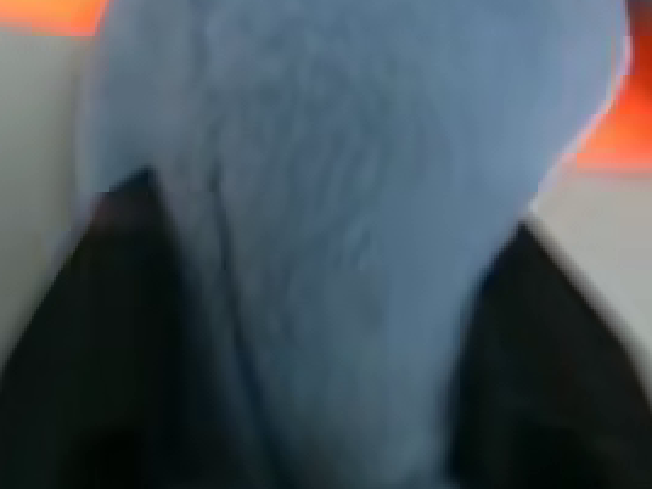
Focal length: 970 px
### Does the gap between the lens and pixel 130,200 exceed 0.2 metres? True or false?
false

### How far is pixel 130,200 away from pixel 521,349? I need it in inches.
It comes to 1.8 inches.

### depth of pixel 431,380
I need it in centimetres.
About 9.8 centimetres.

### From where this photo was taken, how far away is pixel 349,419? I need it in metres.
Roughly 0.098 metres.

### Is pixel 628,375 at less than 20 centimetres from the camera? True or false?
true

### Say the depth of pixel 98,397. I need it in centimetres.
It's about 8.1 centimetres away.

